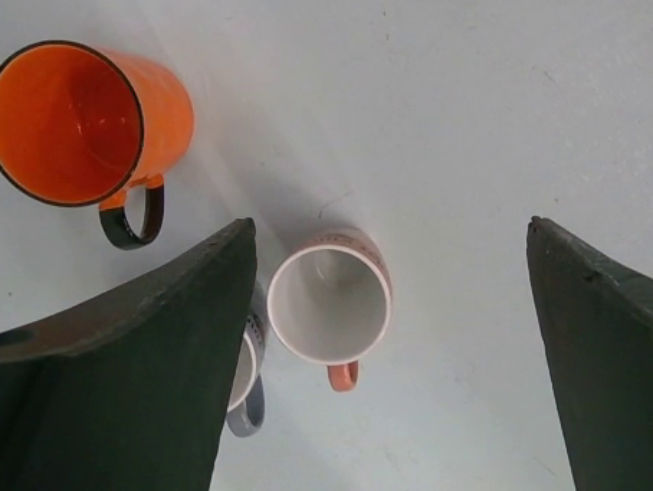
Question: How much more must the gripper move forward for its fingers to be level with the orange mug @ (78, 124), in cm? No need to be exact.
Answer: 18

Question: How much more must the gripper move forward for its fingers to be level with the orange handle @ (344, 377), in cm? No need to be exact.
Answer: 3

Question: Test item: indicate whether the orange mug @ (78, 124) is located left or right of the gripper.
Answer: left

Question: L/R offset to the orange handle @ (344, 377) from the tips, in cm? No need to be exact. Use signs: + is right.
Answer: -3

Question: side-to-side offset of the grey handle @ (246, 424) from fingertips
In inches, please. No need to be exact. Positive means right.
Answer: -4

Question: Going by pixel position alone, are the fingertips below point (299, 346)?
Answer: no

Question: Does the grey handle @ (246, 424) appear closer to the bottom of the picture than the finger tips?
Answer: yes

